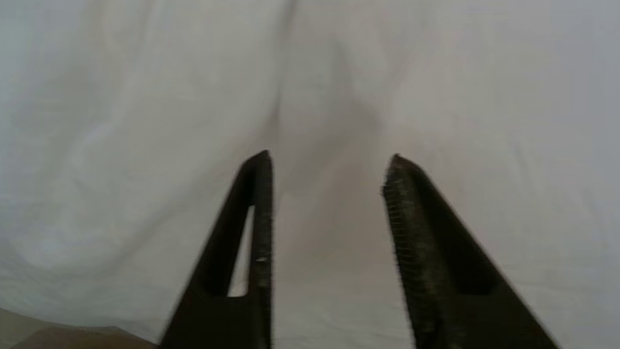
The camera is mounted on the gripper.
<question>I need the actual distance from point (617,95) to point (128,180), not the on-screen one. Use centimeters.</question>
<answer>I'd say 22.9 centimeters.</answer>
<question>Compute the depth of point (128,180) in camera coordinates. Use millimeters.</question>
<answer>Roughly 210 millimeters.</answer>
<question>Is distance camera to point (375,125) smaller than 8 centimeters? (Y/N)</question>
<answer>N</answer>
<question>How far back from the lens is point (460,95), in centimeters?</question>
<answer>18.9 centimeters or so.</answer>
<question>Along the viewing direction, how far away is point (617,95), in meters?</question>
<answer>About 0.190 meters from the camera.</answer>
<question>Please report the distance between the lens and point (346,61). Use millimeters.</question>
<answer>Point (346,61) sits about 197 millimeters away.</answer>
